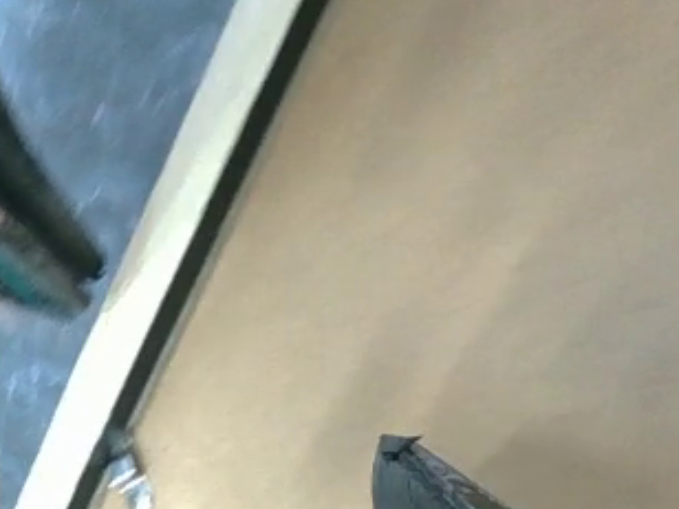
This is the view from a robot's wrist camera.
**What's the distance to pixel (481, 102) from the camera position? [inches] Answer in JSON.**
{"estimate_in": 6.9}

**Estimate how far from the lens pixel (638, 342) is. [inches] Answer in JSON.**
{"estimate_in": 6.3}

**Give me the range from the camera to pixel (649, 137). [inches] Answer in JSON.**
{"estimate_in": 6.4}

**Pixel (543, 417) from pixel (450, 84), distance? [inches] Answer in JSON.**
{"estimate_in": 2.4}

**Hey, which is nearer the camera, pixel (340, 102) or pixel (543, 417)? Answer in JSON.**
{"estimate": "pixel (543, 417)"}

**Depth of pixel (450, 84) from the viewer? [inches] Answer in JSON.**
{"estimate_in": 7.1}

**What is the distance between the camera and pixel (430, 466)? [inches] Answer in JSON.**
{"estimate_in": 5.1}

